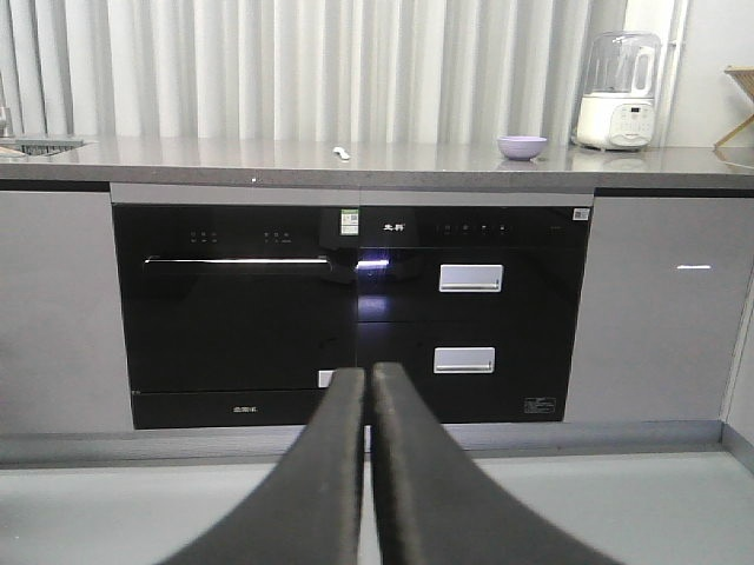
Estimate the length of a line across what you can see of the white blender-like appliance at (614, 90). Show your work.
True size ≈ 22.4 cm
Edge pixels: (584, 87), (656, 94)
Size in pixels = sqrt((656 - 584)^2 + (94 - 87)^2) = 72 px
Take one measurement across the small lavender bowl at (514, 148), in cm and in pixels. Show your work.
True size ≈ 11.7 cm
Edge pixels: (498, 148), (543, 148)
Size in pixels = 543 - 498 = 45 px
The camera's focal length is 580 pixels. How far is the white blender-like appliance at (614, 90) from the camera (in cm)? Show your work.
Depth = focal length * true size / size in pixels = 580 * 22.4 / 72 = 180.4 cm
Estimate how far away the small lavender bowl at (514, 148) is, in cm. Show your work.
Depth = focal length * true size / size in pixels = 580 * 11.7 / 45 = 150.8 cm
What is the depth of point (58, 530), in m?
1.378
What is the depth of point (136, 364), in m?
1.509
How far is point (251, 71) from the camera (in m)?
1.944
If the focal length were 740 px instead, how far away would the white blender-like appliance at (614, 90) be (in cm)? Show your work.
Depth = focal length * true size / size in pixels = 740 * 22.4 / 72 = 230.2 cm
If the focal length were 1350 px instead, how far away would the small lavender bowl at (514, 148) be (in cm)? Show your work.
Depth = focal length * true size / size in pixels = 1350 * 11.7 / 45 = 351.0 cm
